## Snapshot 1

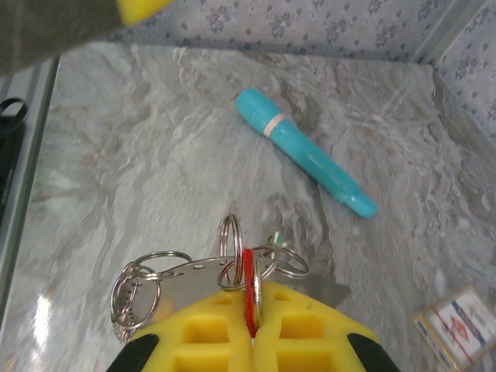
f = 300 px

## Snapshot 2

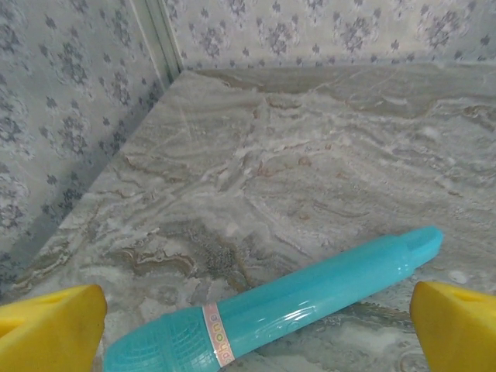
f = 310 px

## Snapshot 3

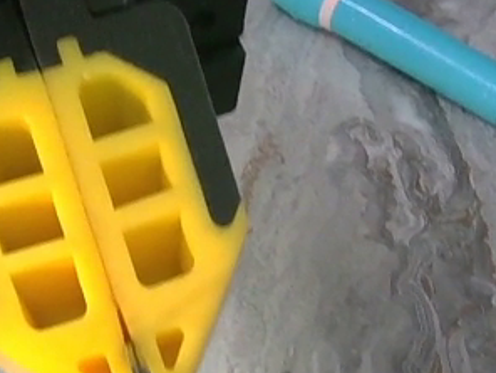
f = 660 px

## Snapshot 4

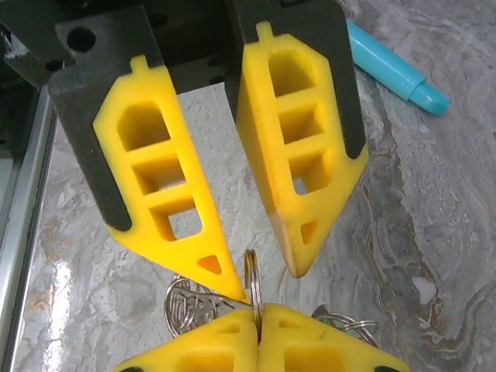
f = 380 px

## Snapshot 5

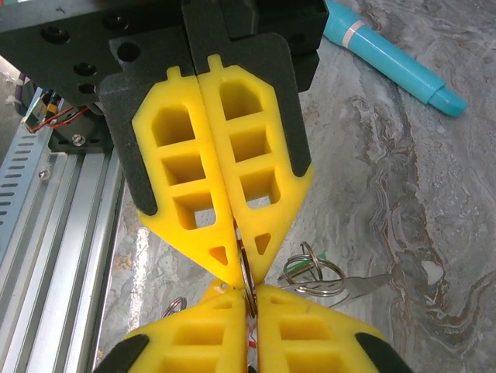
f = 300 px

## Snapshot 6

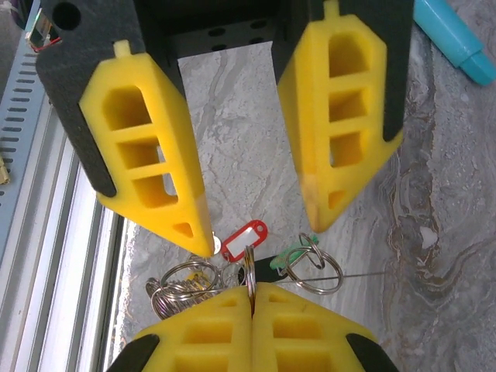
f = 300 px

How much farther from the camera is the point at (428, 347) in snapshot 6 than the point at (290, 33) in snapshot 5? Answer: 6.1 inches
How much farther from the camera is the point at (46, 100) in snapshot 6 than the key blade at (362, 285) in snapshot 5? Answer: 1.6 inches
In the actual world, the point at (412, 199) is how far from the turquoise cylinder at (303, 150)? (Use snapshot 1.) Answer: Approximately 6.9 inches
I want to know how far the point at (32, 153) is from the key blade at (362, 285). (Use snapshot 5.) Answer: Approximately 14.7 inches
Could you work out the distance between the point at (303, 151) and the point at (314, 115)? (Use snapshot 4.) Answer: Approximately 0.4 inches
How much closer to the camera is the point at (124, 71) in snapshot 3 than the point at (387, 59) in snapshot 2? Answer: 14.0 inches
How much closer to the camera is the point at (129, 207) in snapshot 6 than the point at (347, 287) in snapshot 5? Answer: 7.0 inches
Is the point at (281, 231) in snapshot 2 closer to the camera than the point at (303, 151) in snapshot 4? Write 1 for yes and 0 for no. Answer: 0
